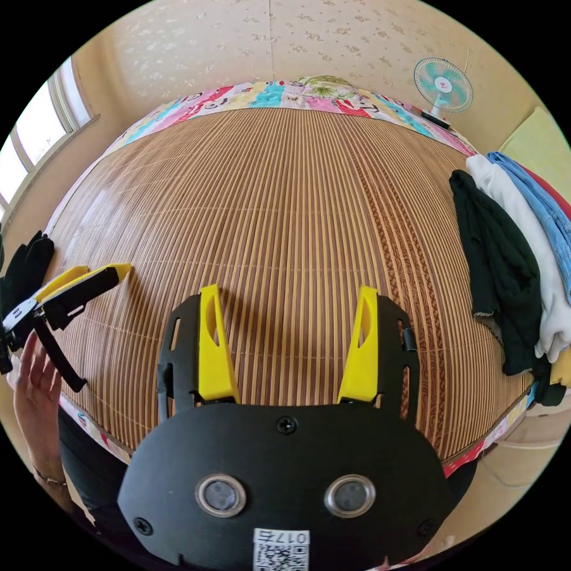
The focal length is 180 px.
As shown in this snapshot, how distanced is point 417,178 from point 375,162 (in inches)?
3.88

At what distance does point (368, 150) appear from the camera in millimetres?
309

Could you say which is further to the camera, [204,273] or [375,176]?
[375,176]

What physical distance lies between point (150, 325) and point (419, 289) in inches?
11.89

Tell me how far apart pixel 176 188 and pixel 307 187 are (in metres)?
0.221

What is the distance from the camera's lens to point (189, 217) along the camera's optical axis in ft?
0.705

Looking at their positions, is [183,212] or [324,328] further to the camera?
[183,212]

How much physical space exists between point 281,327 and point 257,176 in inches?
9.31

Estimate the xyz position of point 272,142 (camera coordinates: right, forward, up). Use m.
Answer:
(-0.029, 0.314, 0.309)

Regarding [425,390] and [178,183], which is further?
[178,183]

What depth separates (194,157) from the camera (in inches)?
11.86

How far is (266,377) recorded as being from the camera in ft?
0.454

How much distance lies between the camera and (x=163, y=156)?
0.330 m

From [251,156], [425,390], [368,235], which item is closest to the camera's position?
[425,390]

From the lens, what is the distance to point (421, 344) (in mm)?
149

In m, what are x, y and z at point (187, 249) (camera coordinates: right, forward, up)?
(-0.119, 0.195, 0.044)

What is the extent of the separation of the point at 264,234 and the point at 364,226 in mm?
125

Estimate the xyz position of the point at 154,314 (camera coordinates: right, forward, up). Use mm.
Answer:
(-141, 160, -30)

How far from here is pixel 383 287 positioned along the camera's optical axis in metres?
0.176

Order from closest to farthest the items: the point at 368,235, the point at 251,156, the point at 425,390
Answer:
the point at 425,390 → the point at 368,235 → the point at 251,156

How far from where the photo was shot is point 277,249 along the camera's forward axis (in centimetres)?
19.5

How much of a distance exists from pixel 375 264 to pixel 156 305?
9.76 inches

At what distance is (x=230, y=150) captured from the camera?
30.3 centimetres
